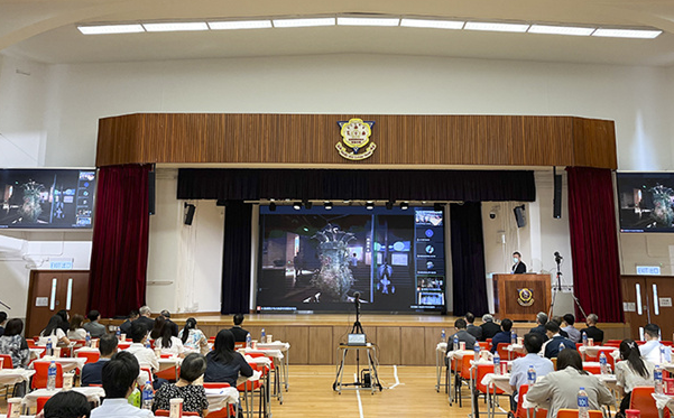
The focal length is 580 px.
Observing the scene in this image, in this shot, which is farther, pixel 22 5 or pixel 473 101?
pixel 473 101

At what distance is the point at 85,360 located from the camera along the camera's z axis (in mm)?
6808

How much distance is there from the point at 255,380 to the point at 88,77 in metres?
10.6

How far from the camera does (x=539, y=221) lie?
13.0m

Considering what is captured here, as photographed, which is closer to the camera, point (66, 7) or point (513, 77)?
point (66, 7)

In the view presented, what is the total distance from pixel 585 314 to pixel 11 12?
12.5 meters

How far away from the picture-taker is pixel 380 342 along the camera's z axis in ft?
40.1

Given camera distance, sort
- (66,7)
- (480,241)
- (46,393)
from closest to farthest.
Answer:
(46,393) → (66,7) → (480,241)

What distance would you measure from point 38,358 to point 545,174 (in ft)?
35.0

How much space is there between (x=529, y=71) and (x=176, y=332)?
33.0 ft

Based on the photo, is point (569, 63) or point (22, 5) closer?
point (22, 5)

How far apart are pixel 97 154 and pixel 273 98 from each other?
13.7 feet

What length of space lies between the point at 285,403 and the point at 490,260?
29.5 ft

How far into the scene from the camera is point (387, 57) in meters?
13.8

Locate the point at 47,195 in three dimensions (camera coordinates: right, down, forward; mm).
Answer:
(-6184, -287, 12380)

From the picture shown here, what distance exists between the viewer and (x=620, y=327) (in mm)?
12264

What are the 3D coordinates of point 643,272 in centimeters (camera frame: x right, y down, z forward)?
(690, 144, 1309)

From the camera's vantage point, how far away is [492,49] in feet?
43.8

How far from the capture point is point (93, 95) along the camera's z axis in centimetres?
1402

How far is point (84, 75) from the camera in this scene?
1412 centimetres

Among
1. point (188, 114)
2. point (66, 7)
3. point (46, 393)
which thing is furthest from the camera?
point (188, 114)

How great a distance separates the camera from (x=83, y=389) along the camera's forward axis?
4.86m

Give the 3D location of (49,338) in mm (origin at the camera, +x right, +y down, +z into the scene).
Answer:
(-3990, 1809, 8055)
